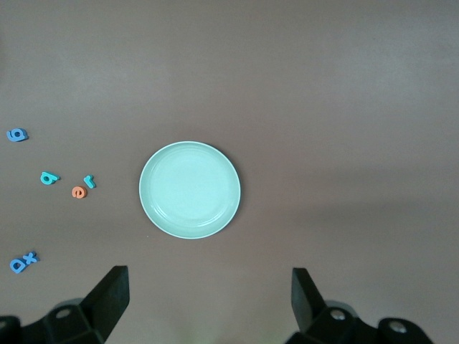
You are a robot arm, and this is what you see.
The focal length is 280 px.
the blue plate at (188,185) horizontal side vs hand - left
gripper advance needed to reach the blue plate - 15.7 inches
